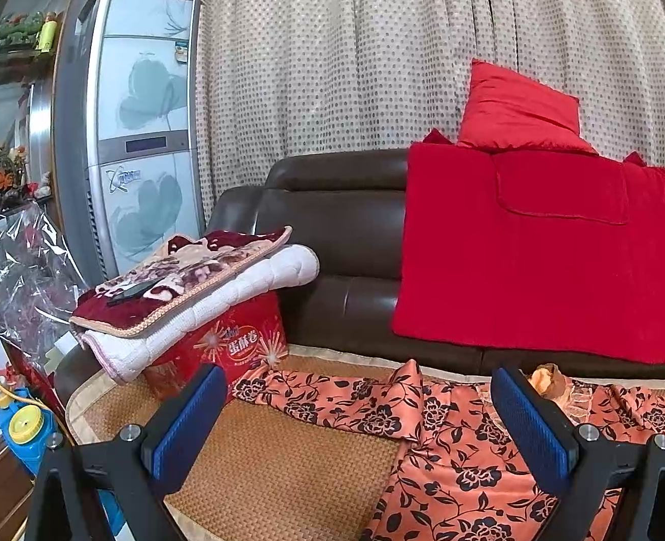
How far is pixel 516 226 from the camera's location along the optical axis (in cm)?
65.9

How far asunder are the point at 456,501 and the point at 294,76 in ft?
4.328

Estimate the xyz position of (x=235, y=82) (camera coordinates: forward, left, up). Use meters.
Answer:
(1.128, 0.435, 0.809)

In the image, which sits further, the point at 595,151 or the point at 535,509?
the point at 595,151

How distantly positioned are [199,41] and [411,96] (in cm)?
100.0

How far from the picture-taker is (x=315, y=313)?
2.553ft

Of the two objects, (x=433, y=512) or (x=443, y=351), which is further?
(x=443, y=351)

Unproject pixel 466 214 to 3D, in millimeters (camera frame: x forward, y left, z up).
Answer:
(712, -330, 139)

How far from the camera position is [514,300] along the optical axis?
2.040 feet

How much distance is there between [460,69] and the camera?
84.6 centimetres

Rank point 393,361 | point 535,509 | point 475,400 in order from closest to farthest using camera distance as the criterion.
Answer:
point 535,509 → point 475,400 → point 393,361

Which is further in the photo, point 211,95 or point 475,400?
point 211,95

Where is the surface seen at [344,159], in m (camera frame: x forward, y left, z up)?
(0.916, -0.034, 0.342)

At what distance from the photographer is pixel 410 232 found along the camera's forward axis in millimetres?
757

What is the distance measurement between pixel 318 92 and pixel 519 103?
72.8cm

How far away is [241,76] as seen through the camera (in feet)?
3.607

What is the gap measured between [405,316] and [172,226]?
40.54 inches

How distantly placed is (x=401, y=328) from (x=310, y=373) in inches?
9.09

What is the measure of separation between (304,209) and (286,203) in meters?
0.082

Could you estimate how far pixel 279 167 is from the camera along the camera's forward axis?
1032 millimetres

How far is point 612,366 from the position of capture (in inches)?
19.17

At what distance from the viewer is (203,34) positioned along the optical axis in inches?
40.72

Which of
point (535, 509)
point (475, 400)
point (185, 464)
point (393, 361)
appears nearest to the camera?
point (185, 464)
